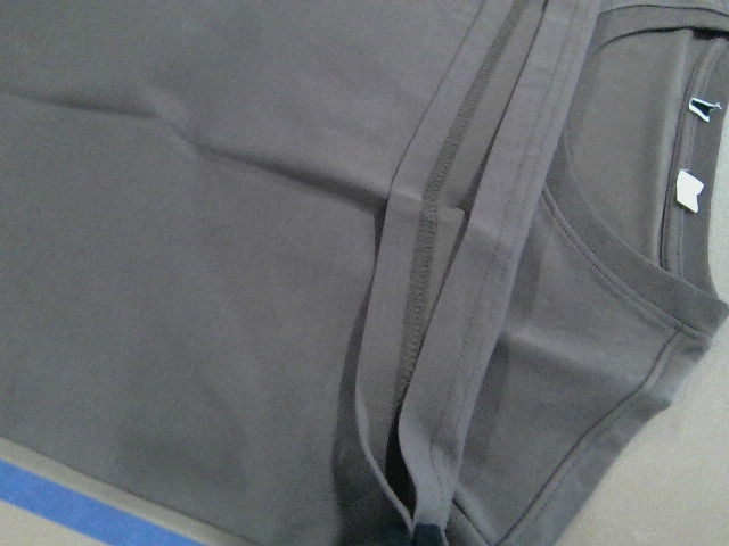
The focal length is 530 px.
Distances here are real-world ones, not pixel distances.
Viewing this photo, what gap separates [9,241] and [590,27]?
0.940 ft

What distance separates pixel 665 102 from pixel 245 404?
0.25 m

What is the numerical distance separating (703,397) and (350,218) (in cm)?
16.5

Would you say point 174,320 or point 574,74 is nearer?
point 174,320

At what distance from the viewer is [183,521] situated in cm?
17.4

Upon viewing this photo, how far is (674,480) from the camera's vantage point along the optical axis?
0.669 feet

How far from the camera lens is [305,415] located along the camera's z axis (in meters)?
0.19

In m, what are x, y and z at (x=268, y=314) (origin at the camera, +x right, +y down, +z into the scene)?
(-0.037, 0.016, 0.198)

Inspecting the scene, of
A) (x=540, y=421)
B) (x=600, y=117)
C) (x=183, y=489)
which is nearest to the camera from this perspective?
(x=183, y=489)

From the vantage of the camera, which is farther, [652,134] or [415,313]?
[652,134]

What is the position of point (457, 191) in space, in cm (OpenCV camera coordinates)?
(4.0, -3.5, 22.8)

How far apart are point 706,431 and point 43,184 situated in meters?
0.28

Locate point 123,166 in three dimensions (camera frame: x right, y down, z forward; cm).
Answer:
(-9.6, -4.1, 20.8)

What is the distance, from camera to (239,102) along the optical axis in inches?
8.95

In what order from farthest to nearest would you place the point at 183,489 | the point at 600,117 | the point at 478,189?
the point at 600,117 → the point at 478,189 → the point at 183,489

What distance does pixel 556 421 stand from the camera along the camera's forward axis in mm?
202

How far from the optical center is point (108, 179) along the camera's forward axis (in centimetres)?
20.5

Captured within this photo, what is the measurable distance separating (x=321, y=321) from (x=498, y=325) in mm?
68

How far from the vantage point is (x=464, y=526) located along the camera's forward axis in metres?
0.18

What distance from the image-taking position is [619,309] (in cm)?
22.4

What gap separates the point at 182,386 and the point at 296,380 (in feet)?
0.13

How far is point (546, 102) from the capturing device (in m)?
0.25

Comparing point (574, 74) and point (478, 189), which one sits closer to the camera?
point (478, 189)
